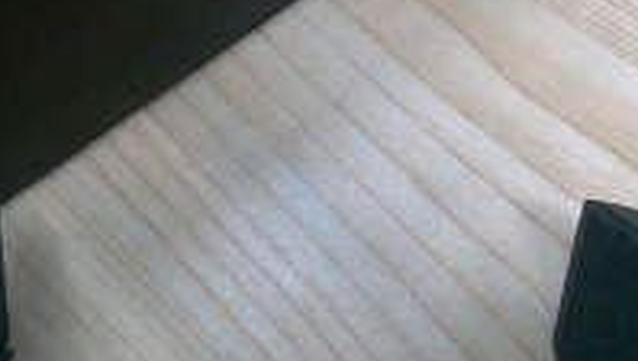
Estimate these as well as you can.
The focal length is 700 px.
hey which is further back, pixel (114, 356) or pixel (552, 75)

Pixel (552, 75)

Depth estimate for pixel (185, 143), please. I need it in cm. Round it.

About 12 centimeters

Range to pixel (591, 211), in cm? Round it.

About 9 centimeters

Estimate the real-world distance between pixel (82, 311) and pixel (591, 211). I need it in cm. Round it.

About 7 centimeters

So how far is pixel (88, 311) from pixel (156, 323), in cm? Round it.

About 1 centimeter

Give the depth of pixel (88, 311) relative to the camera. I need it in cm. Round it.

About 10 centimeters

